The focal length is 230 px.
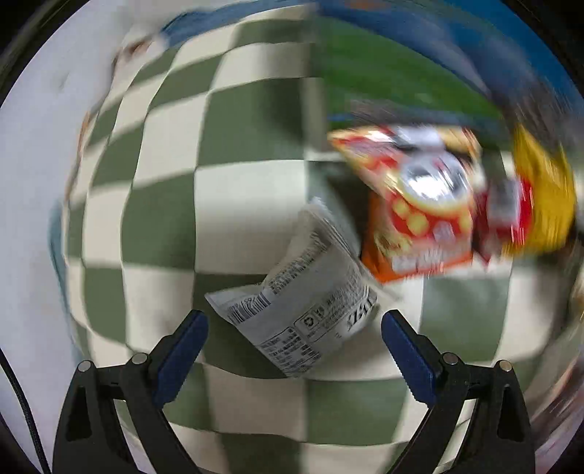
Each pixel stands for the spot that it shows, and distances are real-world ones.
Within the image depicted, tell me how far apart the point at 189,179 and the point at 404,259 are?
0.481ft

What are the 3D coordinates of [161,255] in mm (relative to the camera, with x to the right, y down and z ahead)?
(-95, 5, 143)

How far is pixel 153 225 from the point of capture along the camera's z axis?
146 millimetres

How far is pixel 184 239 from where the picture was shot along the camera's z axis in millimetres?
141

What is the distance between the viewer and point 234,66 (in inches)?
5.82

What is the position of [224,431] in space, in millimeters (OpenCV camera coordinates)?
(-58, 157, 139)

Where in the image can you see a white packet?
[310,291]

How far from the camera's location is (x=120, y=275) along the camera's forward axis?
0.15m

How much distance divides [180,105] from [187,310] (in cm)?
17.2

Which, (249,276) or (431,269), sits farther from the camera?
(249,276)

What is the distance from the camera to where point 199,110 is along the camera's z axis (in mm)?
146

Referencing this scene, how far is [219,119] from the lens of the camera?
0.465 ft

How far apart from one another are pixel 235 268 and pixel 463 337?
15.9cm

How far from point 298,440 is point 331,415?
0.04 m

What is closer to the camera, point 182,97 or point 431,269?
point 431,269

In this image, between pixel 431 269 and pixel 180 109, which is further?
pixel 180 109

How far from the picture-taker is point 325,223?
12.2 cm

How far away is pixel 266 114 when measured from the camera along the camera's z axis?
0.14 metres
